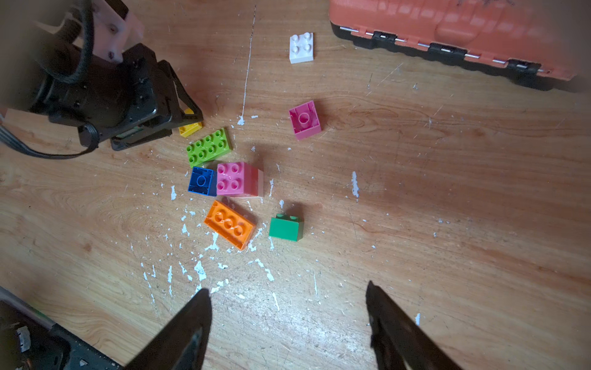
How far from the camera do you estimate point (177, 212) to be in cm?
29.8

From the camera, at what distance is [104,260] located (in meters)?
0.319

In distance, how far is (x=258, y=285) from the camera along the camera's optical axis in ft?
0.832

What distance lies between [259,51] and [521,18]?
278mm

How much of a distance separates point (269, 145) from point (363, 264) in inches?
6.96

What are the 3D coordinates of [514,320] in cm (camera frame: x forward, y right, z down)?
(19.0, 20.7, 12.0)

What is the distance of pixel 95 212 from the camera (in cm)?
33.8

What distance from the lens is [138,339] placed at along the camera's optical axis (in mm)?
283

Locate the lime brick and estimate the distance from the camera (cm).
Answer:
[209, 146], 29.0 cm

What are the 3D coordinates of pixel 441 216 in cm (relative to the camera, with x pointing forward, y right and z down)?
(21.6, 16.0, 3.6)

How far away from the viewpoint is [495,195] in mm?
208

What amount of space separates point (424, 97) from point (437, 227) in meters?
0.137

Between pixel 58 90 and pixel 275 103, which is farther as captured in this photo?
pixel 275 103

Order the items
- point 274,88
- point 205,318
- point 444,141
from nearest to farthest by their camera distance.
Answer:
point 205,318
point 444,141
point 274,88

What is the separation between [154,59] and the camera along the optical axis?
20.7cm

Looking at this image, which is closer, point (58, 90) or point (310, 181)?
point (58, 90)

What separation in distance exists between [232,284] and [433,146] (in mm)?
282

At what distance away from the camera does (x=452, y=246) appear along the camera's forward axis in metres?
0.210
